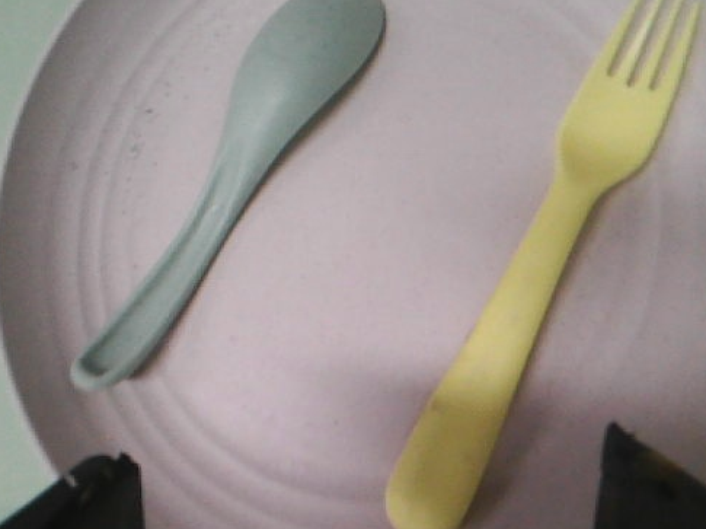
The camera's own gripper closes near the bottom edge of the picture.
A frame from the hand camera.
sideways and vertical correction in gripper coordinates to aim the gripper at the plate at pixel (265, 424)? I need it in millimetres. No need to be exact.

left by 30 millimeters, then down by 39 millimeters

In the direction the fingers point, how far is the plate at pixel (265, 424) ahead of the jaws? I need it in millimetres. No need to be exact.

about 94 millimeters

